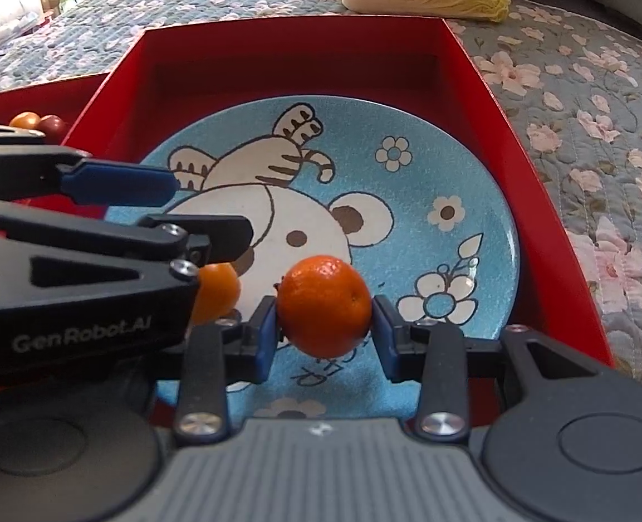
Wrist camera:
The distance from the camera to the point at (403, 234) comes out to 8.5 in.
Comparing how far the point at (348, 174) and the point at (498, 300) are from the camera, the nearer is the point at (498, 300).
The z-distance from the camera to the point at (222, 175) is 9.4 in.
